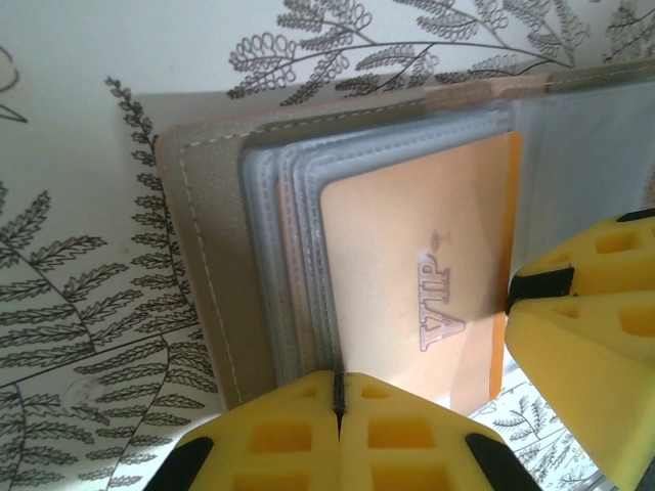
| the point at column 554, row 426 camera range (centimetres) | 19.9 |
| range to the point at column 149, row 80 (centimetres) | 6.6 |
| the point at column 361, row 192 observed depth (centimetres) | 8.1 |
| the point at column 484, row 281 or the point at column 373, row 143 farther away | point at column 484, row 281 |
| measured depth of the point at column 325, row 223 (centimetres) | 7.9 |
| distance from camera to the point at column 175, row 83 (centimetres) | 6.8 |
